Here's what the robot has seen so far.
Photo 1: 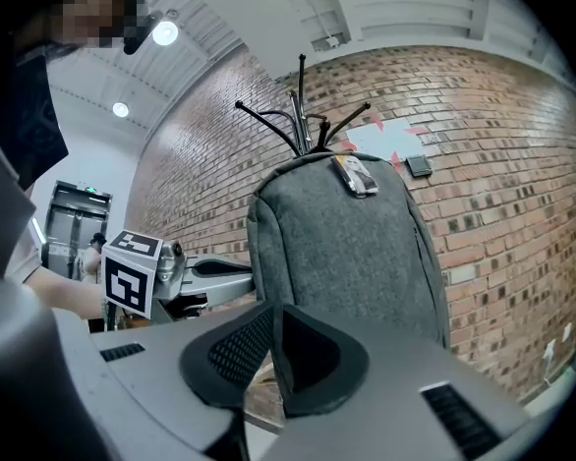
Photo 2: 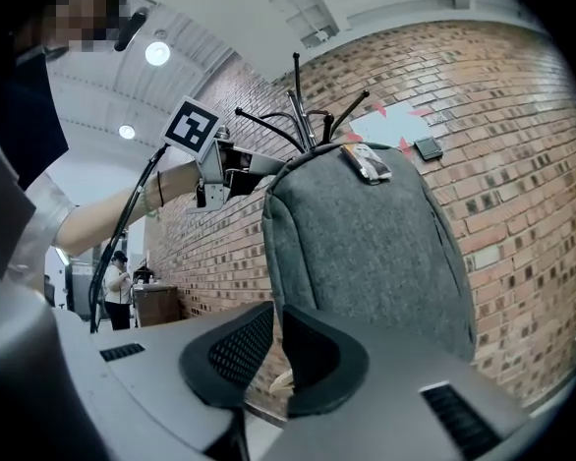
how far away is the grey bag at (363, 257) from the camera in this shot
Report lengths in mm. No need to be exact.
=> 125 mm
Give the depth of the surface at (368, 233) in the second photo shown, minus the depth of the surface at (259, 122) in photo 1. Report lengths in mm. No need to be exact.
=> -712 mm
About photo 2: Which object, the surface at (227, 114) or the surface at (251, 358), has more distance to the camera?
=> The surface at (227, 114)
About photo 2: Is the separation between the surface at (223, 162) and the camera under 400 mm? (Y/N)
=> Y
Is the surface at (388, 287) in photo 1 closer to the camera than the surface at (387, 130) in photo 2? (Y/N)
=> Y
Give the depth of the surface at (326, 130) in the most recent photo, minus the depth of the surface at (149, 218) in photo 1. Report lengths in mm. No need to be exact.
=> -1257 mm
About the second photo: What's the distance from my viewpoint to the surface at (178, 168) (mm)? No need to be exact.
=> 167 mm
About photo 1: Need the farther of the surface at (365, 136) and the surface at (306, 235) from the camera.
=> The surface at (365, 136)
